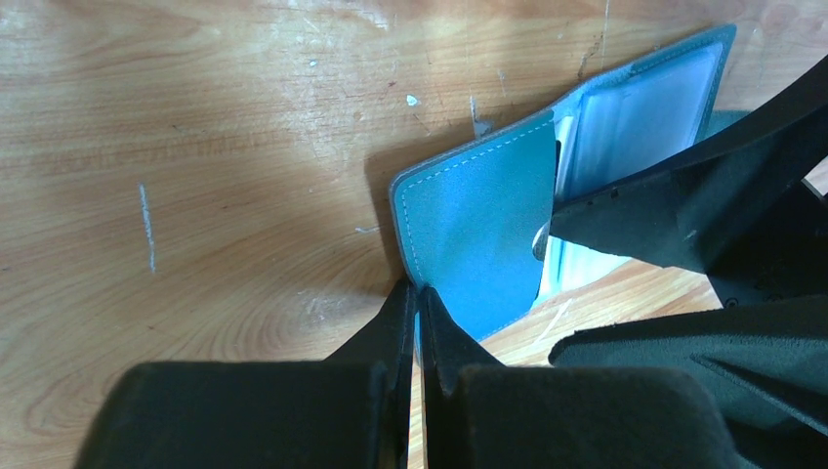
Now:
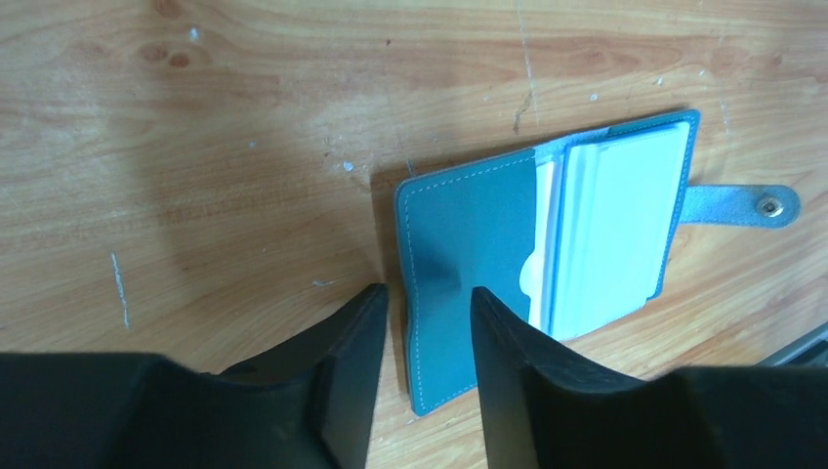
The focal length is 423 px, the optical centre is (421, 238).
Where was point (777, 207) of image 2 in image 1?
hidden
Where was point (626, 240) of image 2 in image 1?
hidden
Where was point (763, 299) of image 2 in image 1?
hidden
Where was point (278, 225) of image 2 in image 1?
[330, 162]
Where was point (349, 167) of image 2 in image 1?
[412, 101]
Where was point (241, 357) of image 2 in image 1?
[273, 305]
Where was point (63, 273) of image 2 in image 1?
[82, 206]
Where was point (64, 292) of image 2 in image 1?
[82, 229]
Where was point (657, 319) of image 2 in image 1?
[649, 276]
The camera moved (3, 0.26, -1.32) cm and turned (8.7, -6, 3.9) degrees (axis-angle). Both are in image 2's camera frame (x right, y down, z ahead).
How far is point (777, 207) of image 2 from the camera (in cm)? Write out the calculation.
In image 1: hidden, so can't triangulate
Depth ≈ 20.0 cm
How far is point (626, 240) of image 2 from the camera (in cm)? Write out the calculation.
In image 1: hidden, so can't triangulate
Depth ≈ 19.8 cm
